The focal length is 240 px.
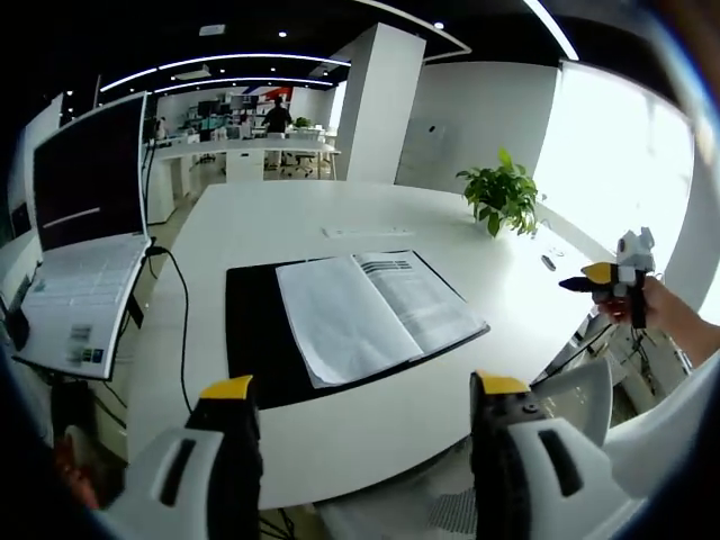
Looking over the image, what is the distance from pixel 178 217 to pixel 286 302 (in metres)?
2.680

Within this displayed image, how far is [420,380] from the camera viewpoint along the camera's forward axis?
331mm

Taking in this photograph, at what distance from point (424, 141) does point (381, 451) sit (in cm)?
381.3

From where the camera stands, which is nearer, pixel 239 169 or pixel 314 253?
pixel 314 253

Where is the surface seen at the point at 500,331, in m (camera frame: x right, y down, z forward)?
(0.301, 0.135, 0.447)

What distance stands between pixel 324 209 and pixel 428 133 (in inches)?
124.88

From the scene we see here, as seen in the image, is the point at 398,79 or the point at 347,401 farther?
the point at 398,79

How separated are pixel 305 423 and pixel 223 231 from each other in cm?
56.1

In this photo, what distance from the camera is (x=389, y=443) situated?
0.242 meters

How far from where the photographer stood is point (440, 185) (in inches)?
123.70

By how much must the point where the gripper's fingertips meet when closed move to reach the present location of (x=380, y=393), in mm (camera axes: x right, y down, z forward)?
(22, 117, 189)

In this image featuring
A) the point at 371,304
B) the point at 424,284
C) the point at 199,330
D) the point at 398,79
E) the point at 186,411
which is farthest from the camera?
the point at 398,79

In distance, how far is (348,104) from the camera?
2565mm

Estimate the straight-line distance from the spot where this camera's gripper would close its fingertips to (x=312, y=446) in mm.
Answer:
202

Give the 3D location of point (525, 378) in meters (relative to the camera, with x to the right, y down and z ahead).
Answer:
(0.315, 0.210, 0.343)

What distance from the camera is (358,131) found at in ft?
8.402

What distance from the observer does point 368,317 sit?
16.36 inches

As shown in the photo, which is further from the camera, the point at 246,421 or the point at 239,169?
the point at 239,169

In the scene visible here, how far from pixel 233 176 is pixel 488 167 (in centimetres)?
288.4

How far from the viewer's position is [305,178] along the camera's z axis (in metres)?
3.862

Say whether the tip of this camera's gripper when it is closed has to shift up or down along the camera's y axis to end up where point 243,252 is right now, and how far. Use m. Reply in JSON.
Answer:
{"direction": "up", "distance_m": 0.101}

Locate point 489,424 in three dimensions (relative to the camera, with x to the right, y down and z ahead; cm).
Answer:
(4.4, 5.4, 6.0)

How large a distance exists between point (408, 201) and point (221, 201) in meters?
0.828

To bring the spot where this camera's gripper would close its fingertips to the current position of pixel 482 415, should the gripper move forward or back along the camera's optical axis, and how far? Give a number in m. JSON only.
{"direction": "back", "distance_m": 0.047}

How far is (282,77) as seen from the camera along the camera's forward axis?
4.838 meters

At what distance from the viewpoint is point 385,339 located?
380 millimetres

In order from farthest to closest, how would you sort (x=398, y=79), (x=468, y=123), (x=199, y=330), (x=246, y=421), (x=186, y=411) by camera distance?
(x=468, y=123)
(x=398, y=79)
(x=199, y=330)
(x=186, y=411)
(x=246, y=421)
